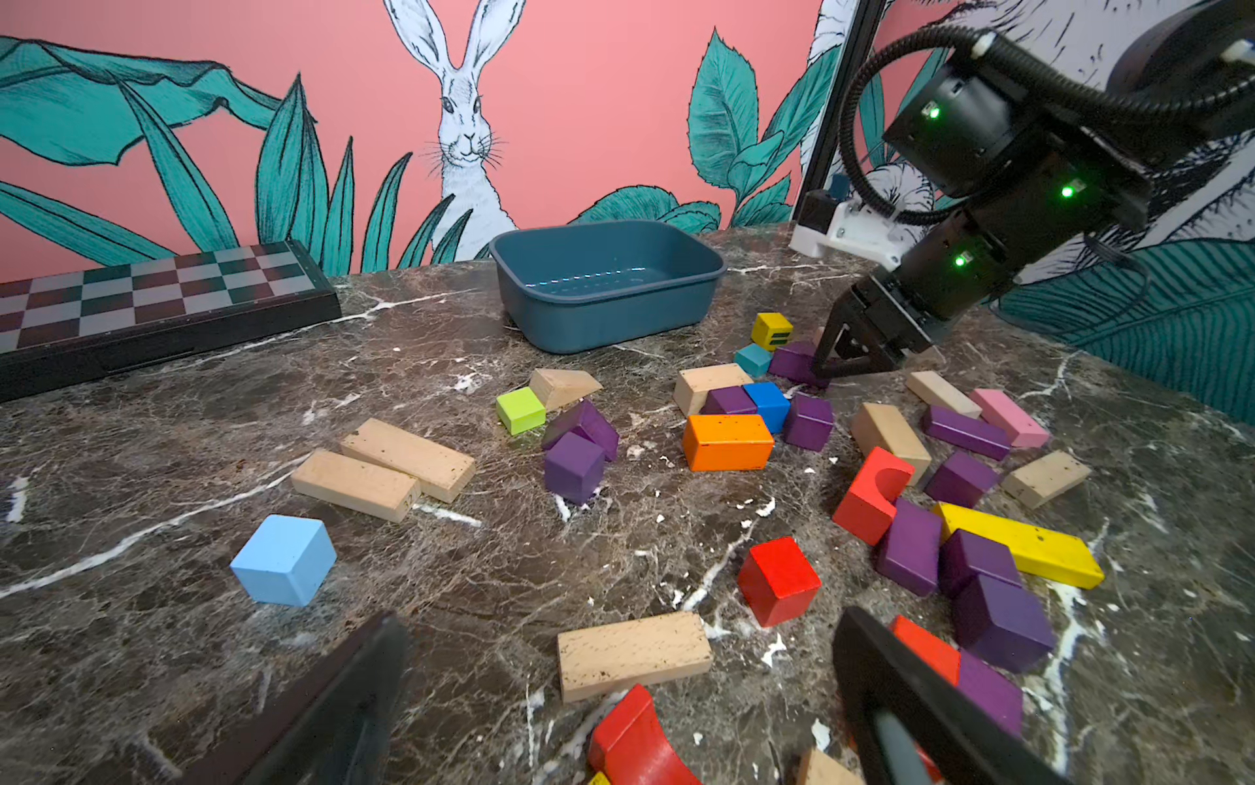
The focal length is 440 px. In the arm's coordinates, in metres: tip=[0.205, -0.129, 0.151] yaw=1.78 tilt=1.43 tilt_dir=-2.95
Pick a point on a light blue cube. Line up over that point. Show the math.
Light blue cube: at (281, 565)
Spot straight below the gripper: below the picture
Offset right in the picture ≈ -0.151 m
Offset up in the picture ≈ 0.078 m
Picture right, in the arm's axes = (cos(yaw), sin(yaw)) = (cos(1.78), sin(1.78)) = (-0.208, 0.978)
Picture up, in the arm's axes = (-sin(yaw), cos(yaw)) = (-0.978, -0.208)
Move = offset right × picture right + offset up × picture up = -0.151 × (-0.208, 0.978) + 0.078 × (-0.978, -0.208) = (-0.045, -0.164) m
New position = tip + move = (0.205, -0.129) + (-0.045, -0.164) = (0.160, -0.293) m
Distance to move = √((-0.045)² + (-0.164)²) = 0.170 m
Lined up to begin with (within 0.02 m)? 0.170 ≥ 0.02, so no
